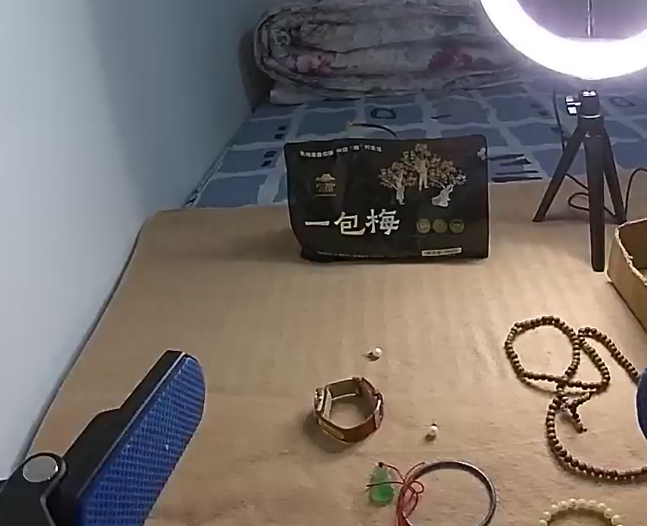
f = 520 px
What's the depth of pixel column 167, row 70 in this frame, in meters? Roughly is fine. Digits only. 0.84
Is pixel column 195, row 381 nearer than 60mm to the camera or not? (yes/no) no
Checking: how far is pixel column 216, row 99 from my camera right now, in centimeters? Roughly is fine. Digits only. 107
